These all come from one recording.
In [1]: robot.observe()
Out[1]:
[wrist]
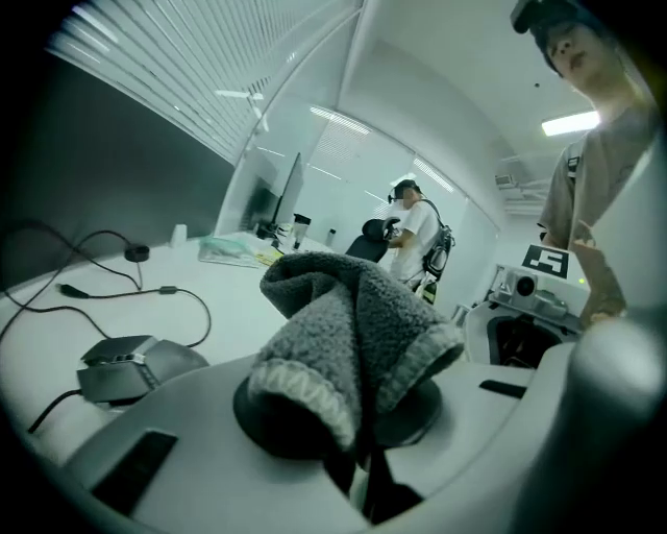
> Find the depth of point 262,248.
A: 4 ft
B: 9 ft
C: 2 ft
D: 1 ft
C: 2 ft
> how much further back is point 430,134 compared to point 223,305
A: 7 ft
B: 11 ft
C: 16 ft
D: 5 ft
D: 5 ft
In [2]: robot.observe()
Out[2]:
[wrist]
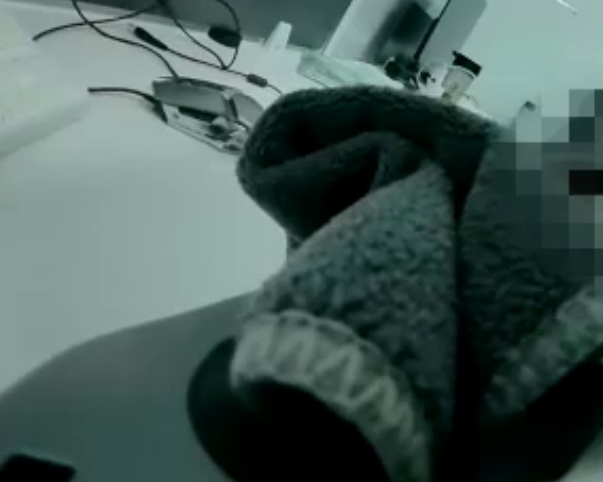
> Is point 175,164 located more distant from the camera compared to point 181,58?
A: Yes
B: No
B: No
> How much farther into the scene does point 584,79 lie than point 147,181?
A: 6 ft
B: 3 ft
B: 3 ft
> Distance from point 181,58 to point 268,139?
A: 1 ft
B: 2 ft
A: 1 ft
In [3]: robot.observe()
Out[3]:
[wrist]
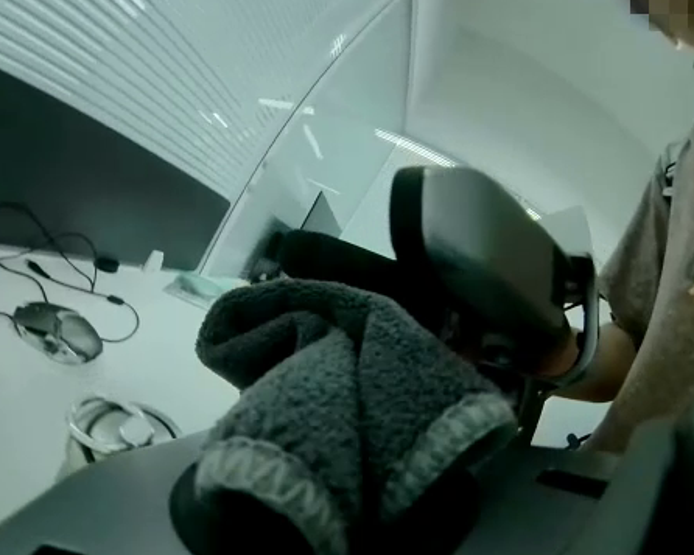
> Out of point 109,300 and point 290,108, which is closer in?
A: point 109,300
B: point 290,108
A: point 109,300
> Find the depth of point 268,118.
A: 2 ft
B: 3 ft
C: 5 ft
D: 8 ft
A: 2 ft
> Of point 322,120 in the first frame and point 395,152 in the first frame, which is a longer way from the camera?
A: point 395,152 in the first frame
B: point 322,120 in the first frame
A: point 395,152 in the first frame
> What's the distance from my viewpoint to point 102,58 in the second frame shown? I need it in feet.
1 ft
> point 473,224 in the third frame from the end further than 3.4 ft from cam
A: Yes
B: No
A: Yes
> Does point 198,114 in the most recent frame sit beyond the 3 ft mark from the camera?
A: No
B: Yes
A: No
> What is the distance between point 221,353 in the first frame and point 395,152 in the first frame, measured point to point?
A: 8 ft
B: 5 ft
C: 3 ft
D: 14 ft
A: 8 ft
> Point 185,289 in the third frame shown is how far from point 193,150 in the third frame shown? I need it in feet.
1 ft
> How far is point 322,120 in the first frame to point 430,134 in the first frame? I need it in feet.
5 ft
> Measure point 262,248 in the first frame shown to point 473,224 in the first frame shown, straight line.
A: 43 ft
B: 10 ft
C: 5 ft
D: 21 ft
B: 10 ft
